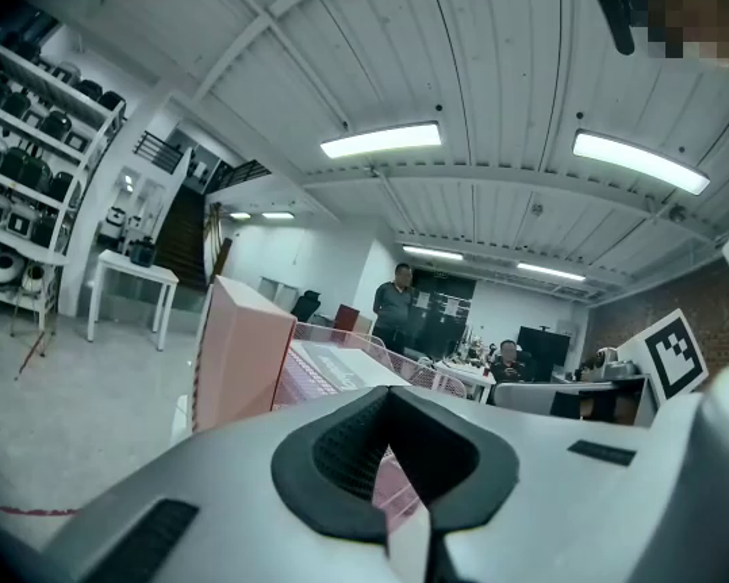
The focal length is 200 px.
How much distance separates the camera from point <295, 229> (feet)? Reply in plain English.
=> That's 15.3 ft.
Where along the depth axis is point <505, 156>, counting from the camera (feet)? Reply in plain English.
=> I'd say 4.9 ft.
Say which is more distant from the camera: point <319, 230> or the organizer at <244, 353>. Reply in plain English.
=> Point <319, 230> is farther.
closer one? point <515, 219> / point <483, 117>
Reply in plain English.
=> Point <483, 117> is nearer the lens.
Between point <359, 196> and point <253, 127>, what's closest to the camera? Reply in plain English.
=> The closer one is point <253, 127>.
